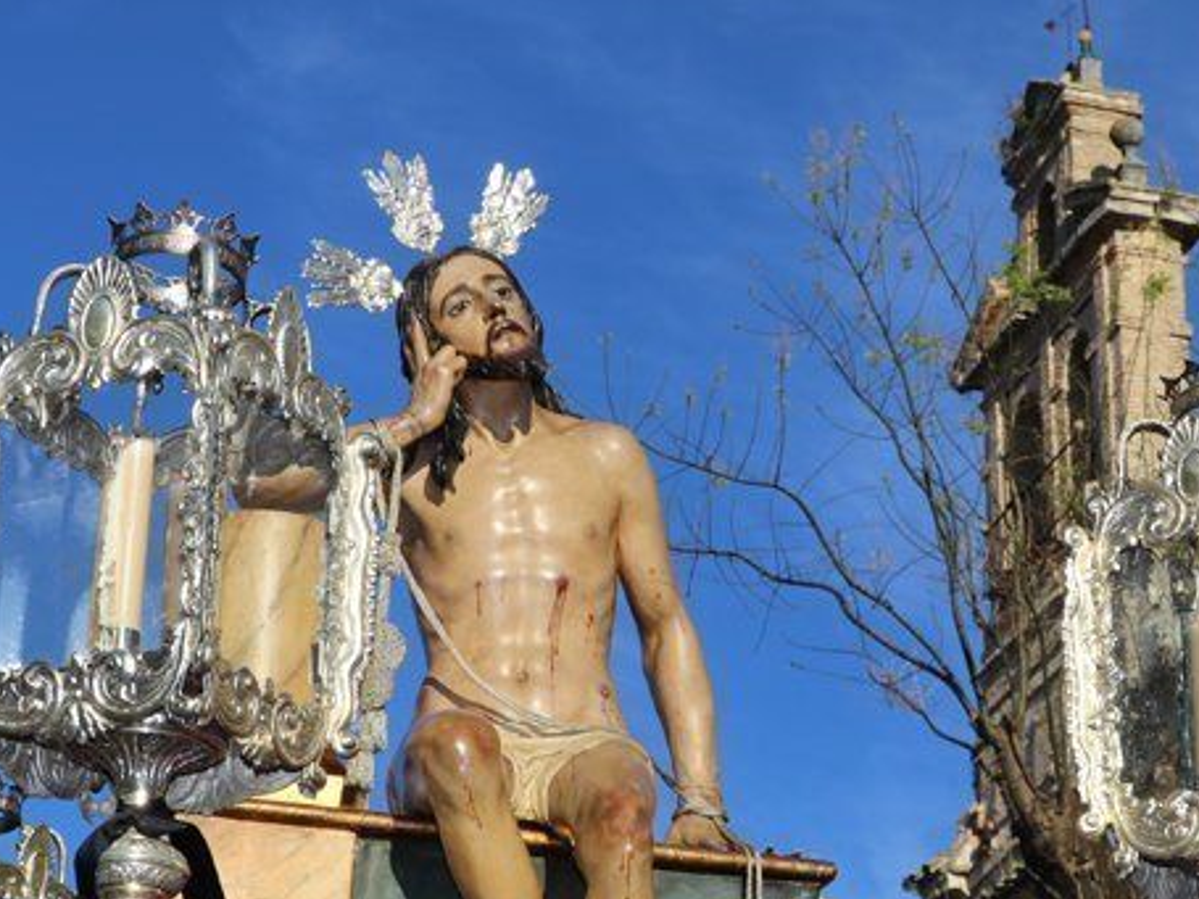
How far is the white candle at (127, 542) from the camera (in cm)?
507.8
